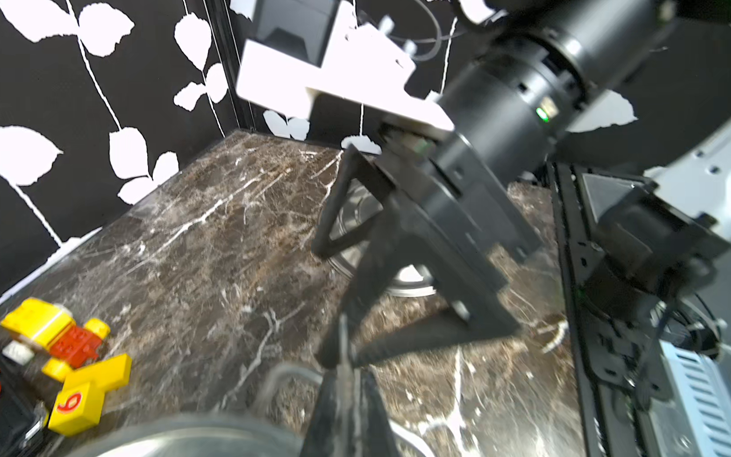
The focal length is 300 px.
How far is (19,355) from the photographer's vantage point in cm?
32.4

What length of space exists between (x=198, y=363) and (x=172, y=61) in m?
0.56

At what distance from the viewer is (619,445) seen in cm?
29.6

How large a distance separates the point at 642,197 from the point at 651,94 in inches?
13.51

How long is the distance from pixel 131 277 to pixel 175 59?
1.387ft

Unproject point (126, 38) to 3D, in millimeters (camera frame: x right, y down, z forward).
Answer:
(-419, -312, 485)

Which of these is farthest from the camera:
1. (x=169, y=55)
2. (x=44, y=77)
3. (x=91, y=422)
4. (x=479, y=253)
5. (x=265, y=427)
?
(x=169, y=55)

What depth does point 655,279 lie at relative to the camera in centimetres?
29.3

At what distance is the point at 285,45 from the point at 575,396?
393mm

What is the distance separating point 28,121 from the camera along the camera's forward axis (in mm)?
396

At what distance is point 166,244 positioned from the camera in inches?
18.53

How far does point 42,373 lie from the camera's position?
326 mm

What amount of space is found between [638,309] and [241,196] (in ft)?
1.92

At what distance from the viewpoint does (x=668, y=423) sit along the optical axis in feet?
1.00

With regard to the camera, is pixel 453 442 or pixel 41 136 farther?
pixel 41 136

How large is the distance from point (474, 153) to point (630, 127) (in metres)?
0.61

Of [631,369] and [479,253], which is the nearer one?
[479,253]

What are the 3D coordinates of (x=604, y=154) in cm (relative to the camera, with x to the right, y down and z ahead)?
(44.7, -13.2, 58.0)

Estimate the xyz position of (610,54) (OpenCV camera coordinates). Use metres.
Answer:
(0.096, -0.065, 0.120)

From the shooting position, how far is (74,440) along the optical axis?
289mm

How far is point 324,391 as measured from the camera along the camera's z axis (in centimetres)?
8.1

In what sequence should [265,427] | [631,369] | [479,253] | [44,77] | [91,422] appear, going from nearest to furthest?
[479,253] → [265,427] → [91,422] → [631,369] → [44,77]

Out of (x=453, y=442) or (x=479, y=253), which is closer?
(x=479, y=253)
